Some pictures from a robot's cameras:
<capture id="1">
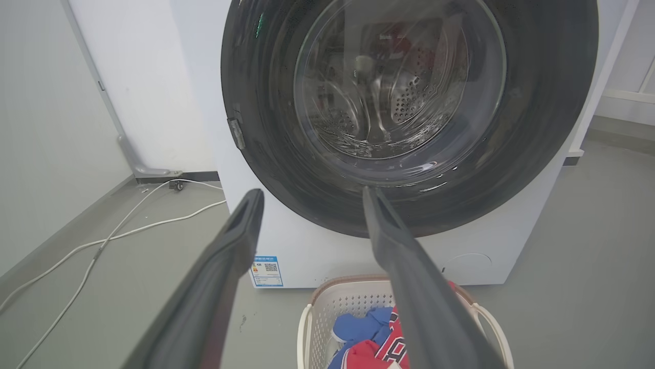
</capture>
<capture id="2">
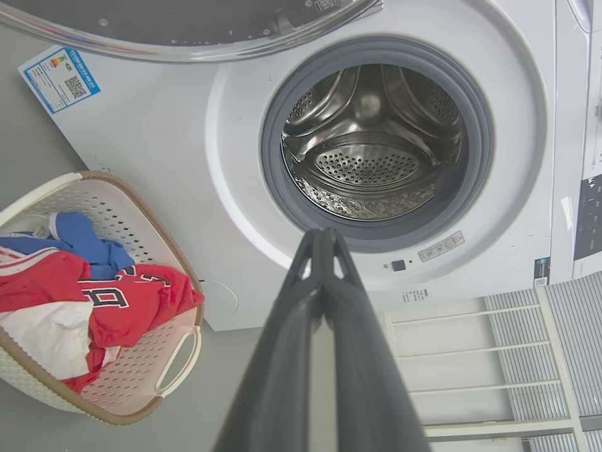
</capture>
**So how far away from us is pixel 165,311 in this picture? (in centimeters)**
Pixel 165,311 sits 51.4 cm from the camera.

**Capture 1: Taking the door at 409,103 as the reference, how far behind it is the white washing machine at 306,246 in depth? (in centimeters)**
Compared with the door at 409,103, the white washing machine at 306,246 is farther from the lens by 10.7 cm.

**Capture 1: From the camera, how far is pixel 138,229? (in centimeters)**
The photo places pixel 138,229 at a depth of 91.2 cm.

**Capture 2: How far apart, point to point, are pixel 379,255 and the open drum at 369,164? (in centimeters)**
As the crow flies, pixel 379,255 to the open drum at 369,164 is 17.0 cm.

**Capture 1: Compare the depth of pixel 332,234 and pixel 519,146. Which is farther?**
Between pixel 332,234 and pixel 519,146, the object deeper in the scene is pixel 332,234.

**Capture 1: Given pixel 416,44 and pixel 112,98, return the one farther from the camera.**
Of the two, pixel 416,44 and pixel 112,98, the farther is pixel 112,98.

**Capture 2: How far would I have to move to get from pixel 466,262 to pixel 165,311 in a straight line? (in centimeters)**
distance from pixel 466,262 to pixel 165,311 is roughly 50.6 cm

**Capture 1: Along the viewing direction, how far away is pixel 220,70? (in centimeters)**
Looking through the camera, pixel 220,70 is about 36.0 cm away.

